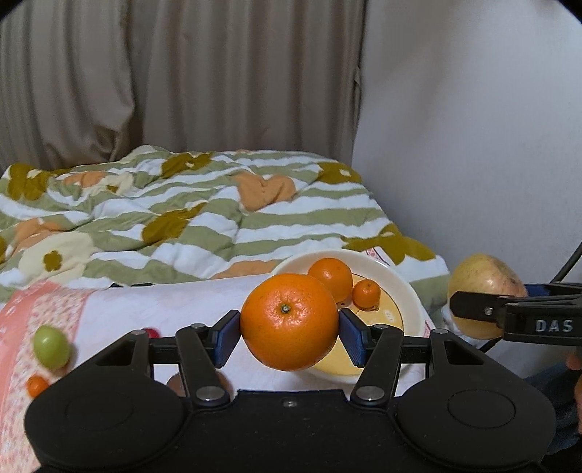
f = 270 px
which one is more distant the apple at (486, 280) or the surface at (313, 118)
The surface at (313, 118)
Find which of the surface at (193, 124) and the striped floral quilt at (181, 218) lies farther from the camera.
The surface at (193, 124)
I want to know how far the surface at (176, 252) is from the camera.
59.9 cm
Depth-wise, the surface at (160, 230) or the cream bowl at (409, 297): which comes first?
The cream bowl at (409, 297)
Say whether the surface at (131, 161) sits closer to the lens than the surface at (93, 210) does.
No
How far is the surface at (202, 266) from where the picture was taken?
61.4 cm
What is the distance between the apple at (486, 280) and the cream bowl at (409, 297), measured point to point?
18.8 cm
